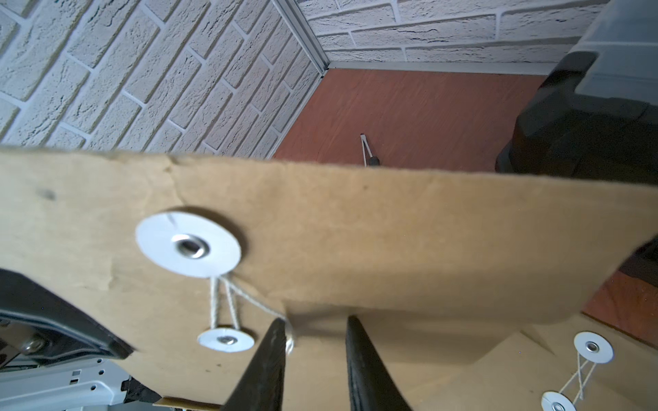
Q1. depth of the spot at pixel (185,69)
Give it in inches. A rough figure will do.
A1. ~20 in

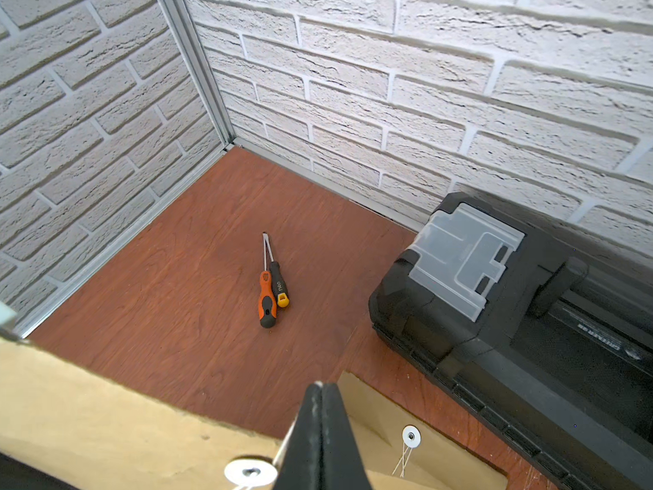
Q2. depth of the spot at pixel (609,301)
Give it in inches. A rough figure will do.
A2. ~10 in

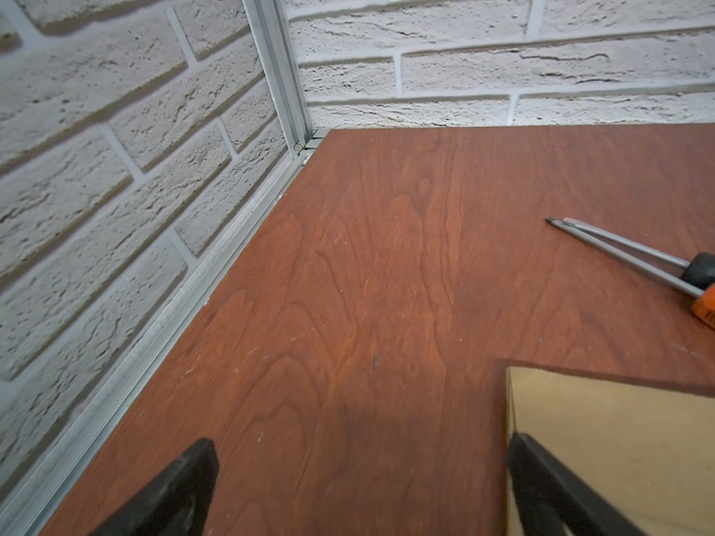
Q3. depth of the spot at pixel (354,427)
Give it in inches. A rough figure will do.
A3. ~6 in

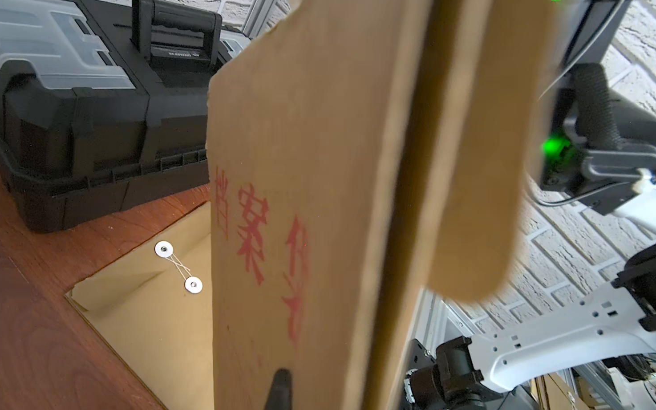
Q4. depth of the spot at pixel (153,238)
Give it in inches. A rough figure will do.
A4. ~16 in

